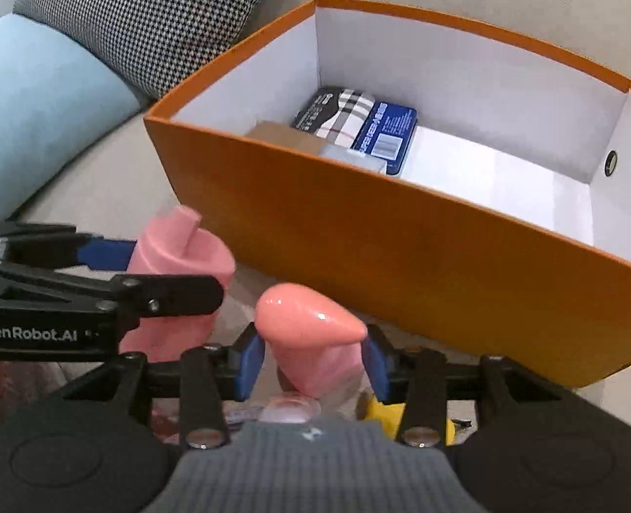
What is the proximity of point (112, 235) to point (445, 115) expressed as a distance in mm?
340

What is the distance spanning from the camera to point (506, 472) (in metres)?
0.04

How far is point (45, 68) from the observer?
312 mm

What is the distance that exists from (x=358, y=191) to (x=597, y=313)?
0.416 ft

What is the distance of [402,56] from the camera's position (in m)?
0.29

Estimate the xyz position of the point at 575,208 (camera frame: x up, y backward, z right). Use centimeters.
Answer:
(4.2, -27.5, 24.2)

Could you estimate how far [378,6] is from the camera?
26.0cm

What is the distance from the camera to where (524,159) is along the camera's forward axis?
311 millimetres

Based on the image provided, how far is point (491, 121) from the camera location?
30.2 centimetres

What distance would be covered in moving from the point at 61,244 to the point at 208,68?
5.76 inches

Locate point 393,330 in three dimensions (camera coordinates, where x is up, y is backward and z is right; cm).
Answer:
(-4.9, -23.5, 5.1)

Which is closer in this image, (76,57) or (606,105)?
(606,105)

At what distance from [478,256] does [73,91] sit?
1.474 feet

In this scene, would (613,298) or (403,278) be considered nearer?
(613,298)

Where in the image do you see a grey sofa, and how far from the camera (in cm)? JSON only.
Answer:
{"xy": [90, 188], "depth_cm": 34.3}

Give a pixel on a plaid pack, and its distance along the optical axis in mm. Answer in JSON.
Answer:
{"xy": [345, 110], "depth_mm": 333}

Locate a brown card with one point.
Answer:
[283,135]

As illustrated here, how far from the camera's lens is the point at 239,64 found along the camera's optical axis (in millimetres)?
240

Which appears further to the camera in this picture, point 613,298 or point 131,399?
point 613,298

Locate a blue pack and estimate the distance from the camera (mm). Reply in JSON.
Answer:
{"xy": [392, 130], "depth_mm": 316}

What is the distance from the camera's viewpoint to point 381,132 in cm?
31.5
